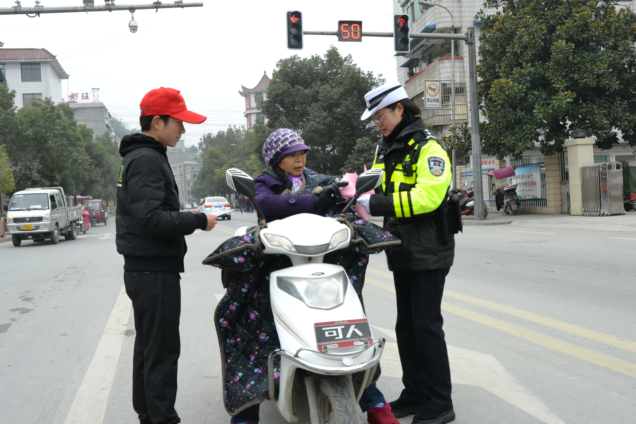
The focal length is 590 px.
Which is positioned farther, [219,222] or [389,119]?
[219,222]

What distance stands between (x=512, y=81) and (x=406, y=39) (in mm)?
7267

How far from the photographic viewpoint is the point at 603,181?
63.2 feet

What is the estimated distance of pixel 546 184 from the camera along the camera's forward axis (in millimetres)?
23438

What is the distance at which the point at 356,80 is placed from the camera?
36036 millimetres

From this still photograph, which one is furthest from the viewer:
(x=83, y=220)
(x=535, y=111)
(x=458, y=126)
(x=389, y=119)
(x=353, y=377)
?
(x=83, y=220)

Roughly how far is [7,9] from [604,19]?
61.5ft

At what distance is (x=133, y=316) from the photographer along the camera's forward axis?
20.2ft

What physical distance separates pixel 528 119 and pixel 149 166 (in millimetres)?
20368

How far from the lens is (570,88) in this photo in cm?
2102

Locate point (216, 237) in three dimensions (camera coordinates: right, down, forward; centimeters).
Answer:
(-315, 80, 1829)

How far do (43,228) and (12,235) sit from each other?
1250 millimetres

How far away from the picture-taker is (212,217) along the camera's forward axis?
117 inches

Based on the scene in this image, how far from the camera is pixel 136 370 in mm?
3096

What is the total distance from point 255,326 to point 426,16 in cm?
3504

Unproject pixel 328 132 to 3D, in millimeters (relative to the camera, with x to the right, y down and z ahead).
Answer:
(666, -4935, 36882)

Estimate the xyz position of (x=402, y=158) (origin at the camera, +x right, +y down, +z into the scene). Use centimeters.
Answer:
(47, -30, 330)

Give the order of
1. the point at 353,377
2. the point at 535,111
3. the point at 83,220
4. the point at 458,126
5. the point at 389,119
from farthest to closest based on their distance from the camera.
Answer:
the point at 83,220, the point at 458,126, the point at 535,111, the point at 389,119, the point at 353,377

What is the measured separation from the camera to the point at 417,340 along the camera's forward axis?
130 inches

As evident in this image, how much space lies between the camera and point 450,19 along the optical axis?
33805 mm

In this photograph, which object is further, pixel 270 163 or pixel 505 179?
pixel 505 179

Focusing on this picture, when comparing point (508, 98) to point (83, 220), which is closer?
point (508, 98)

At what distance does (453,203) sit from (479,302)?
3585 mm
